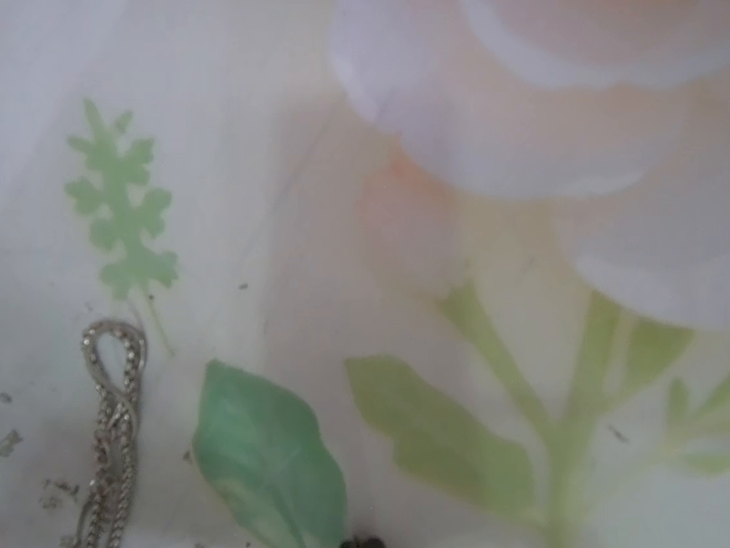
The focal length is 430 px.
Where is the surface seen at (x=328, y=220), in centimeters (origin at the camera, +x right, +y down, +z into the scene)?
(-0.7, -0.9, 8.6)

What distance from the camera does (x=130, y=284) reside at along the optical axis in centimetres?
9.2

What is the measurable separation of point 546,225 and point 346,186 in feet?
0.124

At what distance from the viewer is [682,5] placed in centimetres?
7.4

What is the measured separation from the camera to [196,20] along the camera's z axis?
83 millimetres

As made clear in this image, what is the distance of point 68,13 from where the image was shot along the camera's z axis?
8.5 cm

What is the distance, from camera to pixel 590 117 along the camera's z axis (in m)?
0.078

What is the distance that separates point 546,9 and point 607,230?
3.7 centimetres

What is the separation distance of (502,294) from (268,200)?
4.9cm

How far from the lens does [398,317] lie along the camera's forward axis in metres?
0.087

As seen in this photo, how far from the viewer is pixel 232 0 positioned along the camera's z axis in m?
0.082

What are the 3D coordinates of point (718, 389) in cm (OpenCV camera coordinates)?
(6.7, 2.1, 8.2)

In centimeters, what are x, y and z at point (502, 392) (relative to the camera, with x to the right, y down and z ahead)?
(2.8, 2.3, 8.7)

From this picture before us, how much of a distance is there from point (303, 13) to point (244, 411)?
0.074 meters

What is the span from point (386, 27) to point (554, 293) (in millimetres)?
54

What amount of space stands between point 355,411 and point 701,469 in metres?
0.070

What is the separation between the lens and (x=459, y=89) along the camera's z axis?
7.9 cm

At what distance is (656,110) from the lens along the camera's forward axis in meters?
0.076
